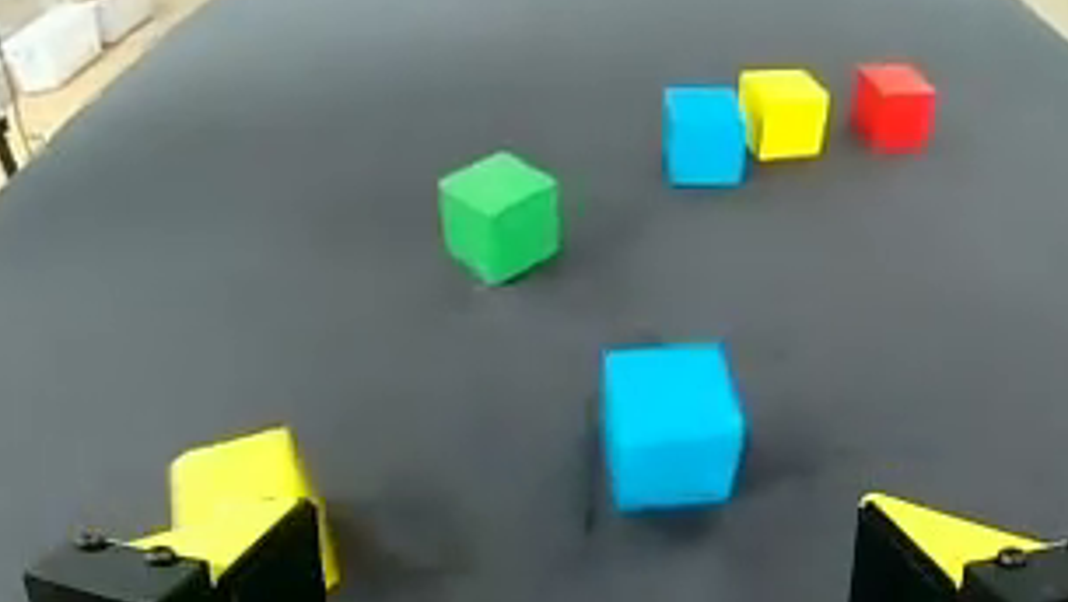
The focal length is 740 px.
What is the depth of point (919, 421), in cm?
20.5
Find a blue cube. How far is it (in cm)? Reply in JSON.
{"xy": [674, 421], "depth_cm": 17.1}
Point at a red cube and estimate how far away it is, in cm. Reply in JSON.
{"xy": [891, 113], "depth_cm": 31.9}
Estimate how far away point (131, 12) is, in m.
2.634
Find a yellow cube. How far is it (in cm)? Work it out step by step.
Location: (782, 99)
Edge pixels: (784, 71), (784, 159)
Span in the image = 159 - 71 = 88 px
Physical span ≈ 3.9 cm
Depth = focal length × physical span / span in the image = 740 × 3.9 / 88 = 32.8 cm
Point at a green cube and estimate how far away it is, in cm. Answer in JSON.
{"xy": [502, 204], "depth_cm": 23.9}
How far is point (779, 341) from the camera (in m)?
0.233
